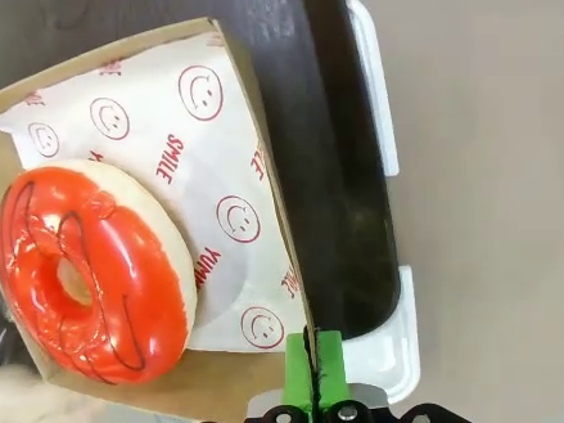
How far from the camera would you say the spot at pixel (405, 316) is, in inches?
roughly 18.9 in

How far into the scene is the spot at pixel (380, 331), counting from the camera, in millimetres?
roughly 512 mm

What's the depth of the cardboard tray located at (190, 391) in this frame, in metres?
roughly 0.184 m

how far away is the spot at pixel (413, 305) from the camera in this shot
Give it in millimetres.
roughly 474 mm

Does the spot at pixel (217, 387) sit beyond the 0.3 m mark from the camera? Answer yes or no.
no

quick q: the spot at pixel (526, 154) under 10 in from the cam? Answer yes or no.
no

